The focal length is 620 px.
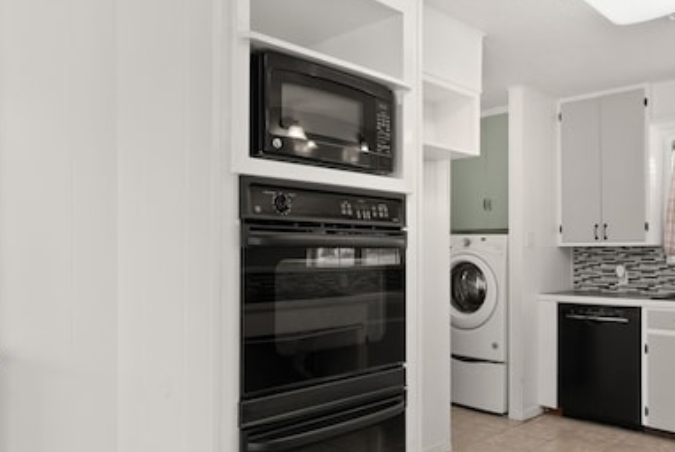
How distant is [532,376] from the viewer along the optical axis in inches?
175

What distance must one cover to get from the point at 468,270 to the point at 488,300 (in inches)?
12.7

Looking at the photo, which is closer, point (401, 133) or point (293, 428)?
point (293, 428)

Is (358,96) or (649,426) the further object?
(649,426)

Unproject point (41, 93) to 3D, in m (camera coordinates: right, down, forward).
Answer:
(-0.97, -0.43, 2.18)

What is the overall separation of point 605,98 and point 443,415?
261 cm

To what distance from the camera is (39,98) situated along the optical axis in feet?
7.13

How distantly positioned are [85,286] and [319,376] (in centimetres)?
88

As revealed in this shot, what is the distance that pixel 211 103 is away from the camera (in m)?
1.89

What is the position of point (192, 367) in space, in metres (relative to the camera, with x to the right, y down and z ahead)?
(-0.44, 0.44, 1.91)

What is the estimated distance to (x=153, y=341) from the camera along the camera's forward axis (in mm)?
2106

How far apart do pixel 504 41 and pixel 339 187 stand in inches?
74.3

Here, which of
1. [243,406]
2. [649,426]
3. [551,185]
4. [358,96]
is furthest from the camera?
[551,185]

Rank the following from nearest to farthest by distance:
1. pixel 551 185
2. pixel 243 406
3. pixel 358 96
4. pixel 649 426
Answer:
pixel 243 406 < pixel 358 96 < pixel 649 426 < pixel 551 185

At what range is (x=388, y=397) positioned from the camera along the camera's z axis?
229 cm

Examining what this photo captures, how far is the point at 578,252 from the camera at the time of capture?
4.92 m

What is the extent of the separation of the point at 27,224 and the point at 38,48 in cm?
58

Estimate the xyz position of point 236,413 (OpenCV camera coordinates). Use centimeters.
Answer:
(-30, 57, 185)

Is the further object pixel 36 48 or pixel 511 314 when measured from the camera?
pixel 511 314

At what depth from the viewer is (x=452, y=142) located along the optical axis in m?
3.55

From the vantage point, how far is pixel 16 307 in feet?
6.83

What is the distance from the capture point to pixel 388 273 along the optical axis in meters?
2.34

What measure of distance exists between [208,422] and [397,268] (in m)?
0.92
